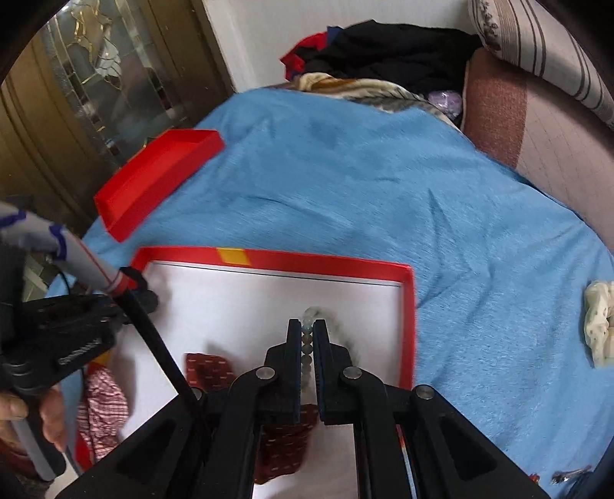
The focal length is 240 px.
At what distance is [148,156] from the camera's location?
0.416m

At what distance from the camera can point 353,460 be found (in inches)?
4.19

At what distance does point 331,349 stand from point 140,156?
56.6 centimetres

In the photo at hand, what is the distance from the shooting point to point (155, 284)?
8.18 inches

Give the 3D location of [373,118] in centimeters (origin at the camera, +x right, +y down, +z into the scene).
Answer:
(10.0, -20.9, 28.1)

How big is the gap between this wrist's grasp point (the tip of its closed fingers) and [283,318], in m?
0.041

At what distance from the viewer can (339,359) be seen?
0.087 m

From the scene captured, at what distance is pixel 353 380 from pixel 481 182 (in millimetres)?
286

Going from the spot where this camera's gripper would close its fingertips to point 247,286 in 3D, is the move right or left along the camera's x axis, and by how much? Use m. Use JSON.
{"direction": "left", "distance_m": 0.046}

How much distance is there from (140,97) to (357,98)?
719 mm

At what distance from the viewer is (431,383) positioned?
12.8 centimetres

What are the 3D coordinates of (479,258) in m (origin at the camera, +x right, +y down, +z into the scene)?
(0.157, -0.005, 0.168)

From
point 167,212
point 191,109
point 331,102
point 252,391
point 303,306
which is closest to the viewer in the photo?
point 252,391

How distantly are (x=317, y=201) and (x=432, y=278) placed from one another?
0.131 m

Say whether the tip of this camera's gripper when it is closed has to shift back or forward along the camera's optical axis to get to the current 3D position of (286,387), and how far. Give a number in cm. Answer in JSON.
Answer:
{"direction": "back", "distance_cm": 5.8}

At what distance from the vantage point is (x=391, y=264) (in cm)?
15.1

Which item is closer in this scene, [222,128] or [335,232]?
[335,232]

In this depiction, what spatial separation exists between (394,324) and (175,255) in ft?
0.667

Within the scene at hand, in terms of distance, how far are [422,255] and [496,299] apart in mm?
79

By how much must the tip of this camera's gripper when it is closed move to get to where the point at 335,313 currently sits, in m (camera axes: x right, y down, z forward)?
(0.021, -0.002, 0.034)

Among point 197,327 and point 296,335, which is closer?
point 296,335

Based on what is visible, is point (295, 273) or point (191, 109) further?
point (191, 109)

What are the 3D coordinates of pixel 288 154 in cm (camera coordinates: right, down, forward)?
(-2.1, -14.7, 29.3)

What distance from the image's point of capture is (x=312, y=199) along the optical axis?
0.763 feet

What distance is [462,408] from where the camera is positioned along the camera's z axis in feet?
0.362

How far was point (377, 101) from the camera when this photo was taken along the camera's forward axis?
1.003 ft

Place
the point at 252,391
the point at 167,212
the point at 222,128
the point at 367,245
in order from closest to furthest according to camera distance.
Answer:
1. the point at 252,391
2. the point at 367,245
3. the point at 167,212
4. the point at 222,128
